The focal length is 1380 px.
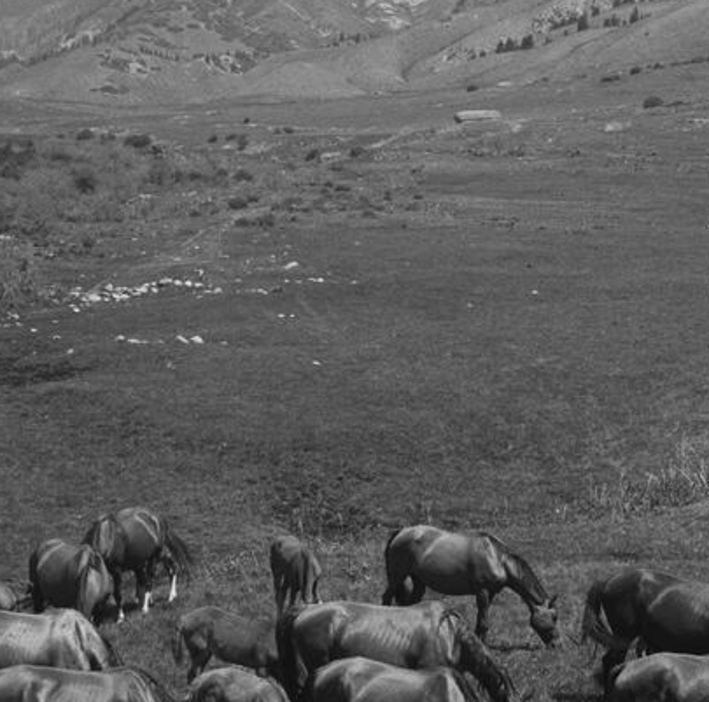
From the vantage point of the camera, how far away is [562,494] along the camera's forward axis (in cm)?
3732

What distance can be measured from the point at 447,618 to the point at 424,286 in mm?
47338

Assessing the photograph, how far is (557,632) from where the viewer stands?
23926 millimetres

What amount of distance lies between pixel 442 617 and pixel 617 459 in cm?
2248

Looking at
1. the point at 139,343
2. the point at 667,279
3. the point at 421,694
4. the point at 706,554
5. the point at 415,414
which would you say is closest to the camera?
the point at 421,694

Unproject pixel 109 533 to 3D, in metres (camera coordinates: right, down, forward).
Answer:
(-4.85, 3.61, 26.87)

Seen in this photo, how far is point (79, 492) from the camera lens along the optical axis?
1396 inches

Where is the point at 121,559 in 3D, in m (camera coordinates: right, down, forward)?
(-4.59, 4.11, 26.80)

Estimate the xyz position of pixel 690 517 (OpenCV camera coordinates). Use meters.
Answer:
(7.70, 3.86, 33.13)

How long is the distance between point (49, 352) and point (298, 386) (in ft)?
33.9

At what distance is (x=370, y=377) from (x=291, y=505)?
40.7 ft

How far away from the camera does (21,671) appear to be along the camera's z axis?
636 inches

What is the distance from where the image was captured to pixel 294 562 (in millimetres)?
24769

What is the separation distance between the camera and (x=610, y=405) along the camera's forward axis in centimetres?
4479

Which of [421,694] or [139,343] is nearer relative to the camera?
[421,694]

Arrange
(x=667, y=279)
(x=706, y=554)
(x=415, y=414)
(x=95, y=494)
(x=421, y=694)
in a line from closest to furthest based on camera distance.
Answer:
(x=421, y=694)
(x=706, y=554)
(x=95, y=494)
(x=415, y=414)
(x=667, y=279)

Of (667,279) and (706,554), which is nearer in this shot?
(706,554)

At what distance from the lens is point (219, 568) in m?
30.1

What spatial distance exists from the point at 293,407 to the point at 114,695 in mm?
28005

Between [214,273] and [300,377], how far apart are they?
21.8 metres

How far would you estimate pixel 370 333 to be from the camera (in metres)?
55.0

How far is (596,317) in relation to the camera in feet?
190

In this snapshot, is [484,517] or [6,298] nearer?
[484,517]
